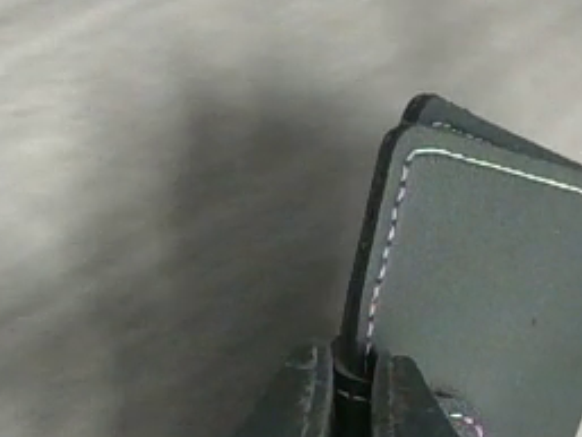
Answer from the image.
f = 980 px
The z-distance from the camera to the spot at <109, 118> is 164 millimetres.
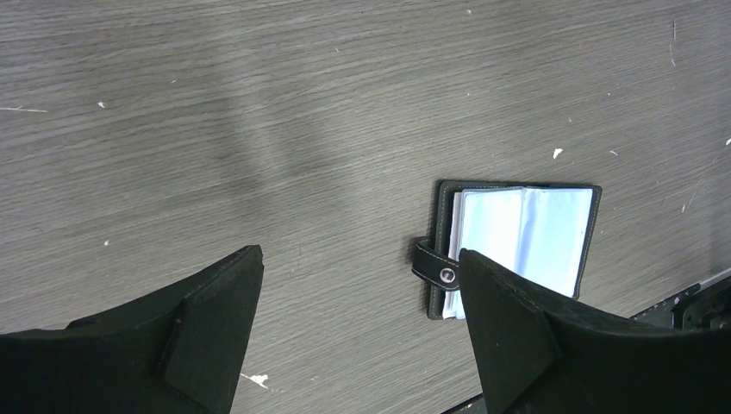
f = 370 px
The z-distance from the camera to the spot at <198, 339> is 92 millimetres.
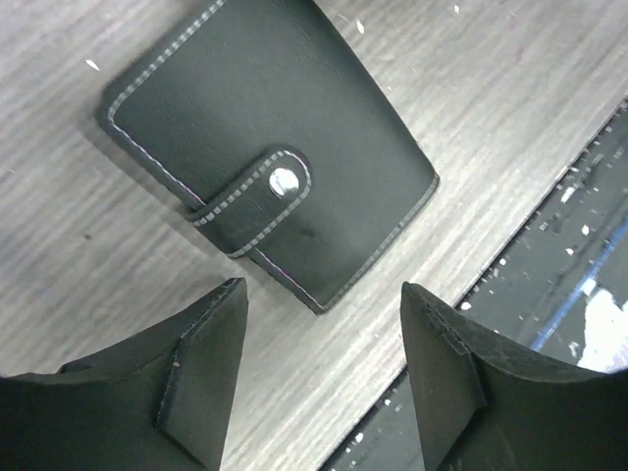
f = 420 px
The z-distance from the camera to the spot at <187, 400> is 88 millimetres.
